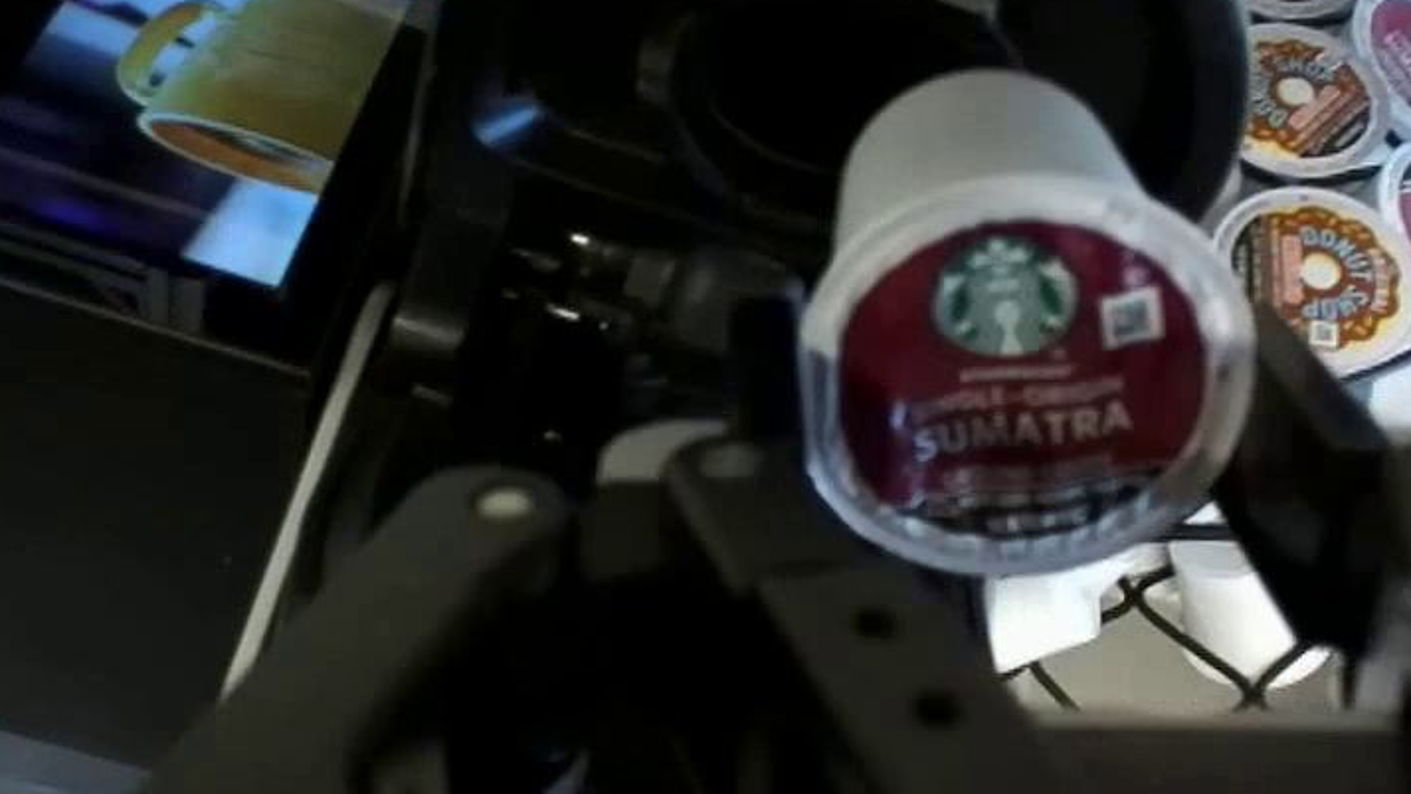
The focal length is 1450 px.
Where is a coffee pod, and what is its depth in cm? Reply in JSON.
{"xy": [1030, 369], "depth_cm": 14.6}
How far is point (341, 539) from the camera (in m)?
0.212
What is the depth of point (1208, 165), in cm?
21.8
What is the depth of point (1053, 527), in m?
0.151
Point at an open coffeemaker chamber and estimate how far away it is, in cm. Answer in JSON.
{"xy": [804, 64], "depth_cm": 22.2}
